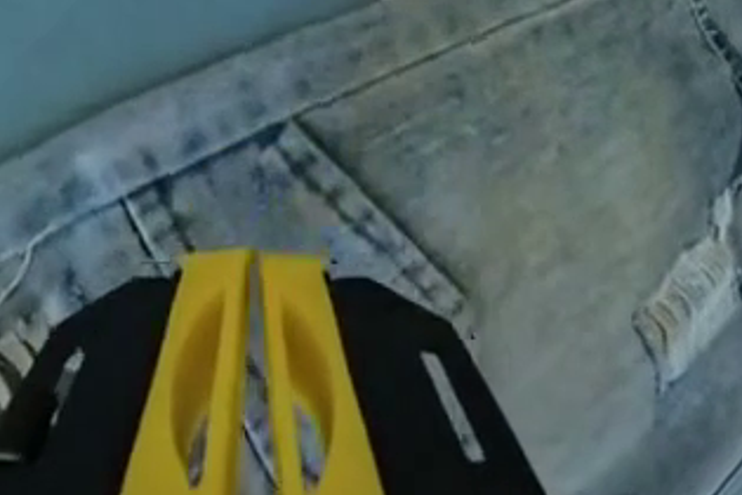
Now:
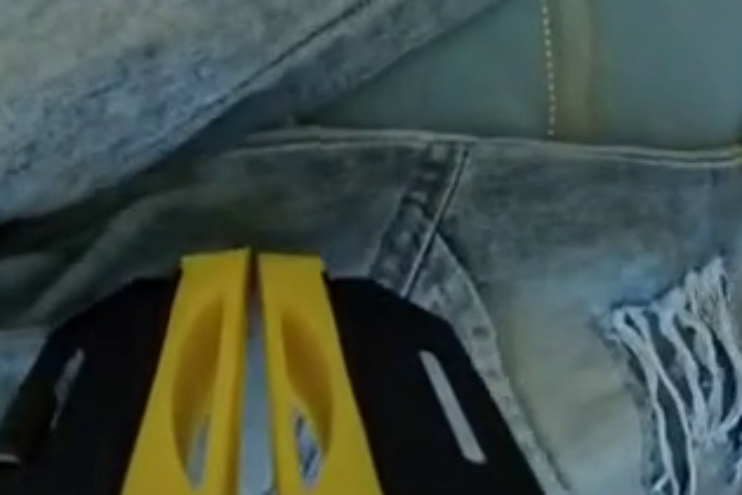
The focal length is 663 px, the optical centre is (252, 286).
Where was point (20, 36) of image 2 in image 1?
out of view
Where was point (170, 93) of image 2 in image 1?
out of view
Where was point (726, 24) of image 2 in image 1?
out of view
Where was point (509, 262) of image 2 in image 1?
out of view
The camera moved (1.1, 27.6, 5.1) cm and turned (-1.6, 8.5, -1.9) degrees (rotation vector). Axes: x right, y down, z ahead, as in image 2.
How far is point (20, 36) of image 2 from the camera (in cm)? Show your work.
Match in image 1: out of view, so can't triangulate
Depth by eye: about 15.9 cm
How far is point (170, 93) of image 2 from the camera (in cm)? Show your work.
Match in image 1: out of view, so can't triangulate
Depth by eye: about 17.9 cm
